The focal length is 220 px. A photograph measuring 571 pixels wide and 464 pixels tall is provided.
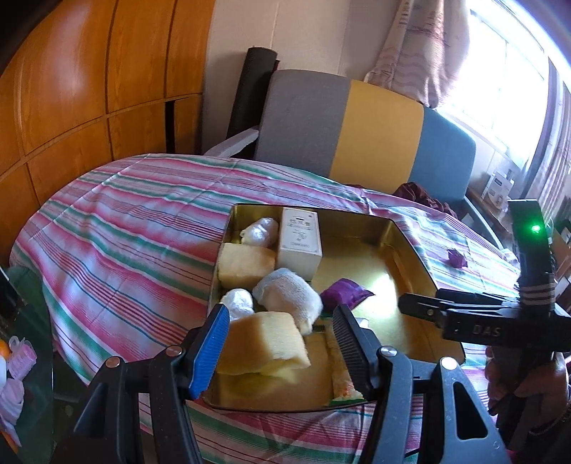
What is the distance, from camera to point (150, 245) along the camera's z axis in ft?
0.98

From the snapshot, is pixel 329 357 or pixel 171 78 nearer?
pixel 329 357

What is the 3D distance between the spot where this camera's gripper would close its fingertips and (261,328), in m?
0.04

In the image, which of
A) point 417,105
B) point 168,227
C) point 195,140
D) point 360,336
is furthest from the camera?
point 195,140

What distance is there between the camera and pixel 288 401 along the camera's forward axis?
0.17 m

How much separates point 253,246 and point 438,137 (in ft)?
3.45

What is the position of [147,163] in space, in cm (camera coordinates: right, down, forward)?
(-38.8, -24.8, 51.7)

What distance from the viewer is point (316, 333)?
231 millimetres

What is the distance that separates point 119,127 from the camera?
60.0 cm

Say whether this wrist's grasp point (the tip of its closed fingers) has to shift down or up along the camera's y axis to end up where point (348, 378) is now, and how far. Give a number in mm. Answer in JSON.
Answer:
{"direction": "down", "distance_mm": 83}

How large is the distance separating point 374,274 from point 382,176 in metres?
0.76

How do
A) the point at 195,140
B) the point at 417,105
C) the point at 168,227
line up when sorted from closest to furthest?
the point at 168,227, the point at 417,105, the point at 195,140

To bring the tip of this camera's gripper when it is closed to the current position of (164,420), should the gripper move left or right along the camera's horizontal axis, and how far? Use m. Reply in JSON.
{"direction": "left", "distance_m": 0.032}

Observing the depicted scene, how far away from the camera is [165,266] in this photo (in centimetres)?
27.4

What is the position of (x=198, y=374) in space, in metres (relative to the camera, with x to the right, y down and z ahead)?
(-0.031, 0.047, 0.068)

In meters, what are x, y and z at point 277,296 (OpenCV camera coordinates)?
(-0.003, 0.048, 0.220)

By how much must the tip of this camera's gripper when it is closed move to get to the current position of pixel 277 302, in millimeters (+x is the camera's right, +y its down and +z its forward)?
(-3, 19, 87)

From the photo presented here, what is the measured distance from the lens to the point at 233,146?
726mm

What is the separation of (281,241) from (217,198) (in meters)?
0.22

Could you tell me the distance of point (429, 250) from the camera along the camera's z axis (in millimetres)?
392

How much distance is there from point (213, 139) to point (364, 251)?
4.241 feet

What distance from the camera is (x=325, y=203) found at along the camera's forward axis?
0.45 metres

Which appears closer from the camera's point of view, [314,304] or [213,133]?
[314,304]

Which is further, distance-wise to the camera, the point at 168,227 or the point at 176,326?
the point at 168,227

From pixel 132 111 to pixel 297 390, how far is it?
106.0cm

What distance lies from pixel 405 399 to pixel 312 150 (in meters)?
1.00

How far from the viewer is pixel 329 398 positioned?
6.98 inches
